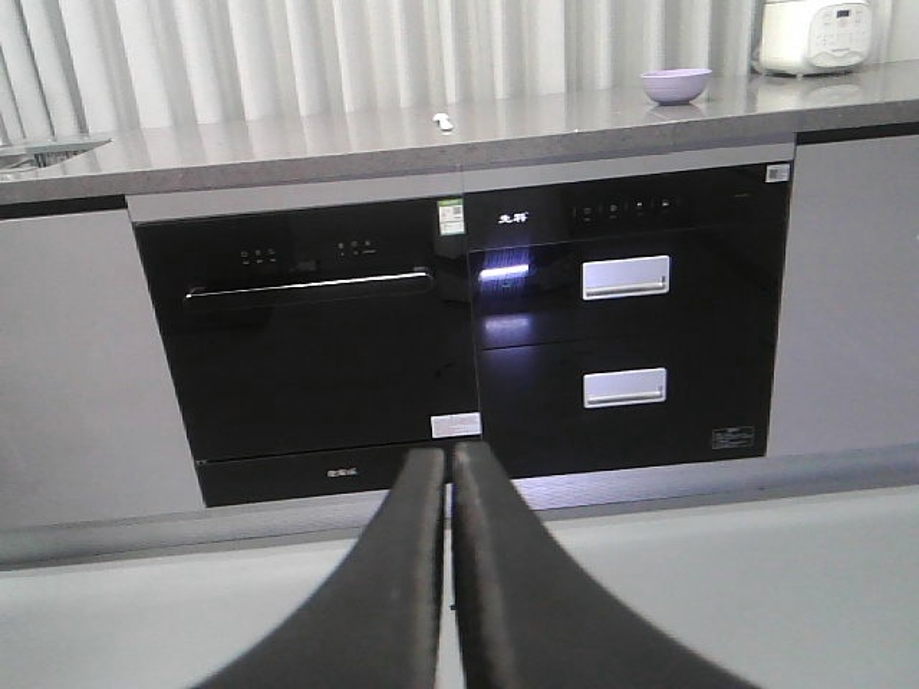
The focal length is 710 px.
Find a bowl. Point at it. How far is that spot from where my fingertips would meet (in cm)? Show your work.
Where the fingertips would meet: pixel (442, 494), depth ≈ 12.0 cm
Bowl: pixel (671, 86), depth ≈ 136.9 cm
Ahead = object depth - fingertip depth = 136.9 - 12.0 = 124.9 cm
Right of the fingertips ≈ 43.9 cm
Down from the fingertips ≈ -46.9 cm
Straight-line distance = sqrt(ahead^2 + right^2 + down^2) = sqrt(124.9^2 + 43.9^2 + (-46.9)^2) = 140.5 cm
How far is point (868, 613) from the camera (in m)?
1.243
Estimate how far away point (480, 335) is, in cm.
138.0
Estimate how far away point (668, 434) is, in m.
1.490
